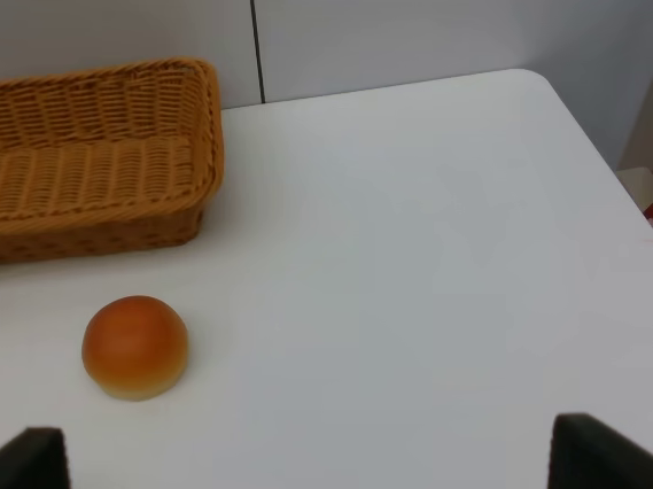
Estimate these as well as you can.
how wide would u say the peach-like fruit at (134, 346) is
6.6 centimetres

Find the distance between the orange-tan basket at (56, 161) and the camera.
61.4 centimetres

